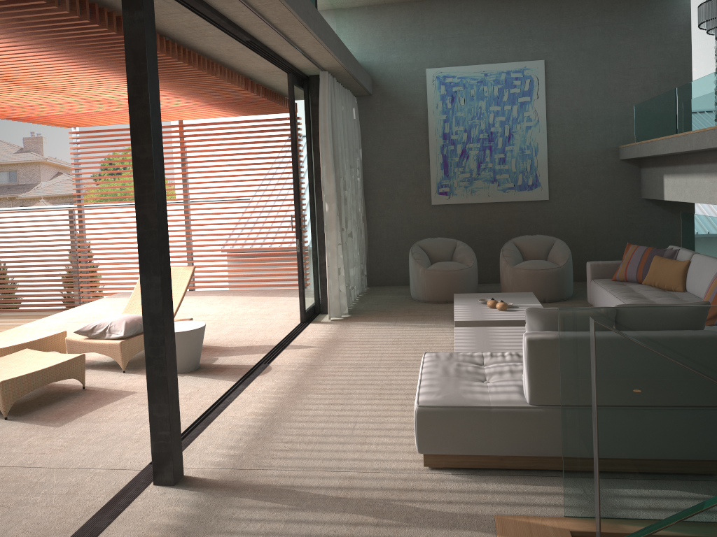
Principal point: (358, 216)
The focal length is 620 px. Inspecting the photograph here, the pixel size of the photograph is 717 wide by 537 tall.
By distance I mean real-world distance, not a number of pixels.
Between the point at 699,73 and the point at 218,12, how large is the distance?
7303mm

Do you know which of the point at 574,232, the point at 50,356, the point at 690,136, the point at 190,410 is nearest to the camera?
the point at 190,410

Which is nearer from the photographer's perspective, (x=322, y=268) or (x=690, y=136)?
(x=690, y=136)

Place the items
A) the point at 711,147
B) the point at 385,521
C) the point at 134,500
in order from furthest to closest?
the point at 711,147
the point at 134,500
the point at 385,521

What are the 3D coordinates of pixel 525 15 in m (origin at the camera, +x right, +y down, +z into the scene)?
(2.45, -2.95, 9.07)

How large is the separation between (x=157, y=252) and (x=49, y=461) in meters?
1.63

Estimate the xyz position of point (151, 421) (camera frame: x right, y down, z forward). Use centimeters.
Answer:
(-112, 111, 335)

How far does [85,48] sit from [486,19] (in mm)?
6075

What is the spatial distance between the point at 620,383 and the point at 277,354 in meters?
3.77

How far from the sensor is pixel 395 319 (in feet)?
23.6

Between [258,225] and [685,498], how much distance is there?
11.6m

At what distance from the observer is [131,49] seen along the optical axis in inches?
128

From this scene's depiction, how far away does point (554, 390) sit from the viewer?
3.24 m

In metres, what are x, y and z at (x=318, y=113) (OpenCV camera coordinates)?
(-0.48, -1.26, 7.55)

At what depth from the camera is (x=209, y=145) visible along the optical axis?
9.96m

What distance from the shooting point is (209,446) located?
3857 mm

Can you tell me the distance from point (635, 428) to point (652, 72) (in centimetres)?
739

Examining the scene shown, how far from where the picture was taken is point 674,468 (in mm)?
2780

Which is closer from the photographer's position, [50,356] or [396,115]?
[50,356]

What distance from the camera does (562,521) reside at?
2.83 m

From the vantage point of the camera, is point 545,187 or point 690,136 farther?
point 545,187

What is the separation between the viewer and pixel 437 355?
165 inches

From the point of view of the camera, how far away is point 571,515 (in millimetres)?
2862
